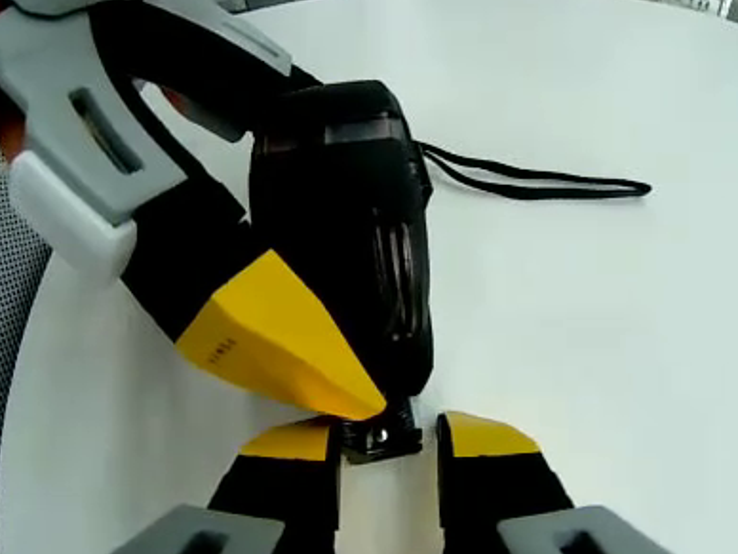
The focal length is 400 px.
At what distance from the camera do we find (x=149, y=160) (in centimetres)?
7.7

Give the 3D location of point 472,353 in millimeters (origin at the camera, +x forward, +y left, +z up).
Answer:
(143, -38, -29)

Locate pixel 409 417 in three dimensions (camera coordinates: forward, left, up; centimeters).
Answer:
(12.1, -1.2, -4.5)

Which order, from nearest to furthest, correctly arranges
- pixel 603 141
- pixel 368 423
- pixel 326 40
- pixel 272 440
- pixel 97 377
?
pixel 272 440, pixel 368 423, pixel 97 377, pixel 603 141, pixel 326 40

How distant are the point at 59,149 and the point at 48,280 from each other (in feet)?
0.583

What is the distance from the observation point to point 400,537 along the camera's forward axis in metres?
0.108

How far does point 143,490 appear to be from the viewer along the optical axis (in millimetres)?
119

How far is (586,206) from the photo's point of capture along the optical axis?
0.584 ft

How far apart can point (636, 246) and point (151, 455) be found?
0.747 feet

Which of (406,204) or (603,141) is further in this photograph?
(603,141)

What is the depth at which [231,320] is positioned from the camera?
0.252 ft

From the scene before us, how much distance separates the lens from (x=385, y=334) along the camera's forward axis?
9.9 centimetres

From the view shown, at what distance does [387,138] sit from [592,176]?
6.07 inches

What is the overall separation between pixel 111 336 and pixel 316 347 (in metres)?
0.132

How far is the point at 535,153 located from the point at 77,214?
0.214 meters

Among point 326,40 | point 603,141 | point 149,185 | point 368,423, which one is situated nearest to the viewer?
point 149,185

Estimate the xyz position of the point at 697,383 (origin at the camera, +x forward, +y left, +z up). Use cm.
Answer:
(11.9, -13.0, -4.9)

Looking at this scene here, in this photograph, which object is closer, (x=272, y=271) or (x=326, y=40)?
(x=272, y=271)

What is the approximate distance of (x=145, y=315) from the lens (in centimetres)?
16.5

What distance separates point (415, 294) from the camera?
97mm

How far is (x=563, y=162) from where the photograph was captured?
0.198 m

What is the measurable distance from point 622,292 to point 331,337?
13.1cm

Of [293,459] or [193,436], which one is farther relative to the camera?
[193,436]
